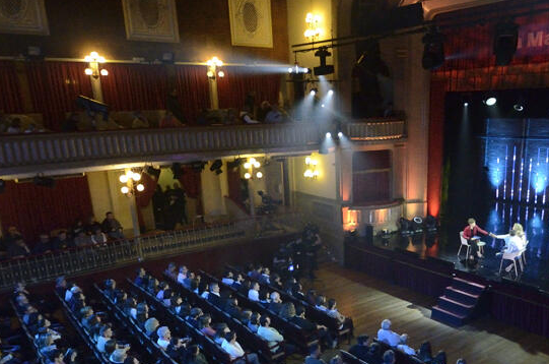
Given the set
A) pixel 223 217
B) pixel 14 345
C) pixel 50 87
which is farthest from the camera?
pixel 223 217

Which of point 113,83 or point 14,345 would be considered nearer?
point 14,345

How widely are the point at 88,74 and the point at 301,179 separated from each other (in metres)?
7.79

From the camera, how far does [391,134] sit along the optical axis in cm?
1619

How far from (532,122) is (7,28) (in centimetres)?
1572

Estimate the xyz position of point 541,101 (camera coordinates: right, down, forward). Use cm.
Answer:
(794, -240, 1334)

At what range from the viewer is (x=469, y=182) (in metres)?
16.1

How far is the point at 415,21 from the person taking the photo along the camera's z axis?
41.6 feet

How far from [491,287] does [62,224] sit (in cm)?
1354

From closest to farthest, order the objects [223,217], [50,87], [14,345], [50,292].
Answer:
[14,345] < [50,292] < [50,87] < [223,217]

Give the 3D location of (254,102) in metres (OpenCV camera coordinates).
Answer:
(-0.60, -2.77, 17.55)

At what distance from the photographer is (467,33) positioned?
14.3m

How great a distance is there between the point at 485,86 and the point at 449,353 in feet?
27.4

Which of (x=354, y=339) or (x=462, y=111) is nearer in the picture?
(x=354, y=339)

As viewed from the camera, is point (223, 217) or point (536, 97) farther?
point (223, 217)

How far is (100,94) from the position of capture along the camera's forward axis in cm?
1588

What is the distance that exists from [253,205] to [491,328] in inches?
333

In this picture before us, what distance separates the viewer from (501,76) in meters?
13.2

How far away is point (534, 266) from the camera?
1141 centimetres

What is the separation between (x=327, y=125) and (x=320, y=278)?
504 cm

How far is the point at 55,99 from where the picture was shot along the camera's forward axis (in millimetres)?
15430

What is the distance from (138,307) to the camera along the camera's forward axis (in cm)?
1022

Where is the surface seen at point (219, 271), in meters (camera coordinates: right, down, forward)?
(-1.62, 2.83, 14.81)
